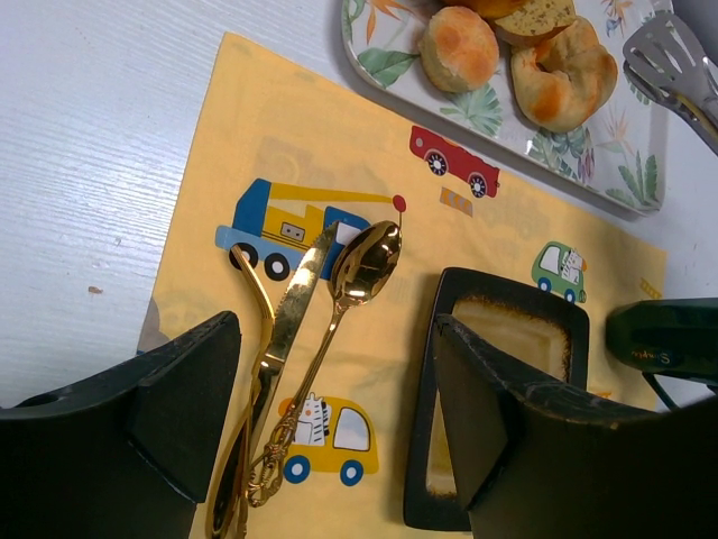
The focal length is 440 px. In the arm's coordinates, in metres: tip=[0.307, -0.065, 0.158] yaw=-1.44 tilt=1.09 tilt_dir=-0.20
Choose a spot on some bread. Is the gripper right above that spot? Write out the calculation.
Bread: at (457, 45)
Where the gripper would land: (219, 322)
Offset right in the image ≈ 0.157 m
Offset up in the image ≈ 0.209 m
Image right, in the arm's axes = (cos(yaw), sin(yaw)) = (cos(-1.44), sin(-1.44)) = (0.130, -0.991)
Image up, in the arm's axes = (-sin(yaw), cos(yaw)) = (0.991, 0.130)
Move = offset right × image right + offset up × image up = 0.157 × (0.130, -0.991) + 0.209 × (0.991, 0.130) = (0.228, -0.128) m
Target = tip + move = (0.307, -0.065) + (0.228, -0.128) = (0.535, -0.193) m
Distance to move = √(0.228² + (-0.128)²) = 0.261 m
Lined up (within 0.02 m)? 0.261 ≥ 0.02, so no
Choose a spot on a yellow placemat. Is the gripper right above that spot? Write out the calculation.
Yellow placemat: at (277, 128)
Where the gripper would land: (219, 322)
Offset right in the image ≈ 0.032 m
Offset up in the image ≈ 0.130 m
Image right, in the arm's axes = (cos(yaw), sin(yaw)) = (cos(-1.44), sin(-1.44)) = (0.130, -0.991)
Image up, in the arm's axes = (-sin(yaw), cos(yaw)) = (0.991, 0.130)
Move = offset right × image right + offset up × image up = 0.032 × (0.130, -0.991) + 0.130 × (0.991, 0.130) = (0.133, -0.015) m
Target = tip + move = (0.307, -0.065) + (0.133, -0.015) = (0.440, -0.080) m
Distance to move = √(0.133² + (-0.015)²) = 0.134 m
Lined up (within 0.02 m)? 0.134 ≥ 0.02, so no
